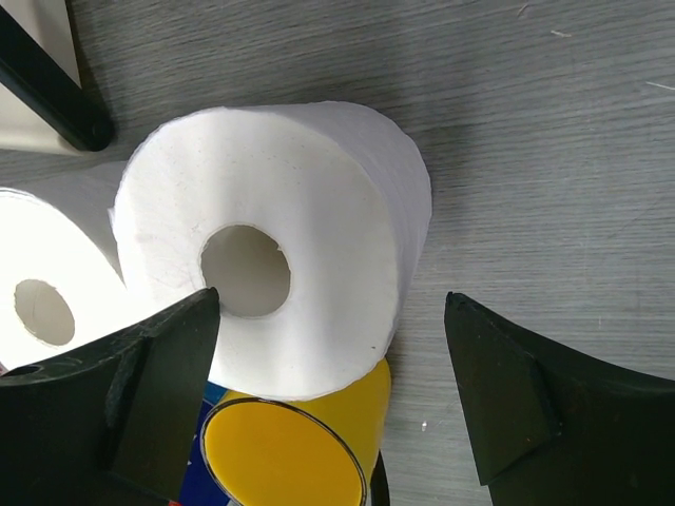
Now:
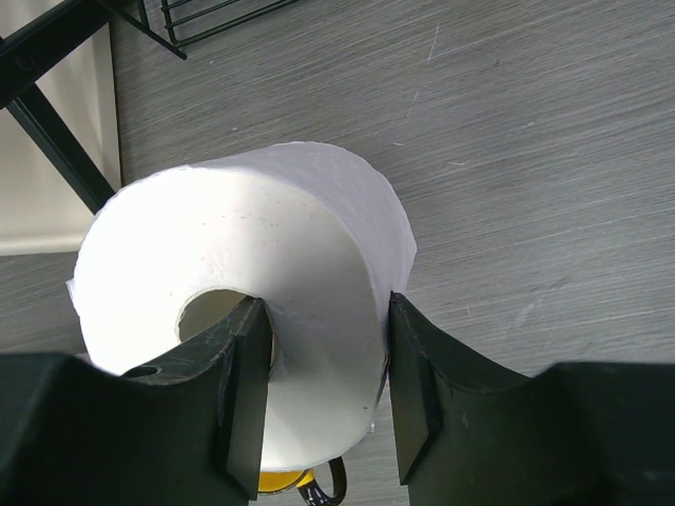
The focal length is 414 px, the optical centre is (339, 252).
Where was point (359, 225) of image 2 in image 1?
moved
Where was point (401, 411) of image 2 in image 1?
on the gripper
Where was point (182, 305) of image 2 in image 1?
moved
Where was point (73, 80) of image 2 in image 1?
out of view
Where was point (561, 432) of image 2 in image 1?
on the gripper
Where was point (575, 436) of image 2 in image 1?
on the gripper
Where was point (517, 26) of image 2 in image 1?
out of view
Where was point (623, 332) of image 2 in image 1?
out of view
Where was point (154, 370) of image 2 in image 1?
on the gripper
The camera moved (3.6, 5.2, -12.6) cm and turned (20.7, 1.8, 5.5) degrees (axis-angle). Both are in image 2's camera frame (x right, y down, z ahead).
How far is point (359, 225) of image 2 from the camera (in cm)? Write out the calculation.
Match in image 1: it moved, so can't triangulate
Depth ≈ 12.7 cm
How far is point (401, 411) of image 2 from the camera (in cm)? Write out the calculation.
Match in image 1: it moves with the camera, so can't triangulate
Depth ≈ 12.1 cm
